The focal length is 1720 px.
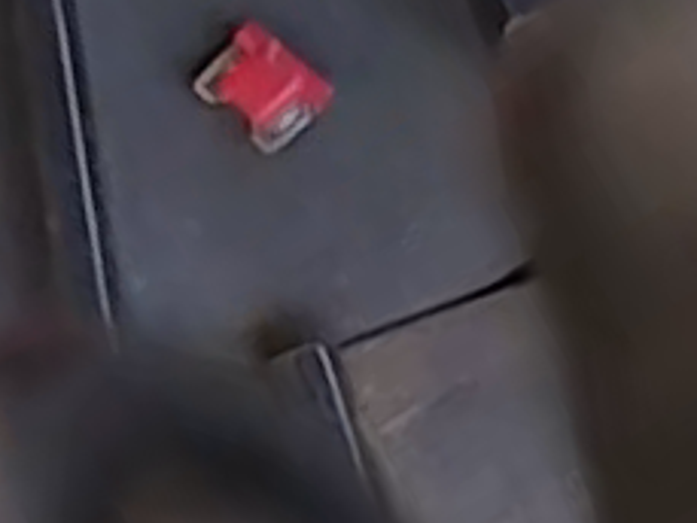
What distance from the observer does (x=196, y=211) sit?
0.547 ft

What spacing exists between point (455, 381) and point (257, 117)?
32mm

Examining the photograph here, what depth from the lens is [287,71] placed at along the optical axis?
16.9 centimetres

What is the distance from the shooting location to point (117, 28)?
172 millimetres

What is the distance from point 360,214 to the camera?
16.8cm

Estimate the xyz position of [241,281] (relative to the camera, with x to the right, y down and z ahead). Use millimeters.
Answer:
(-10, 2, 165)

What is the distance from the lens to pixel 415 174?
0.557ft

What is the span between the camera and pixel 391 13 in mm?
175

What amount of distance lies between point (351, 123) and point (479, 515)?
41 millimetres

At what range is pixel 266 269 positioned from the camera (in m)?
0.17

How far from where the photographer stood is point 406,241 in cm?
16.8

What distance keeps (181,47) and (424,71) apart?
0.03m

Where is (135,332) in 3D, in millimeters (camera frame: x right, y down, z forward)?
(-20, 7, 159)

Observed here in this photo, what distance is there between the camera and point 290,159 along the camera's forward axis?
16.9 cm

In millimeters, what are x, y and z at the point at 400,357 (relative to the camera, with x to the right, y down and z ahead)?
(5, 9, 164)
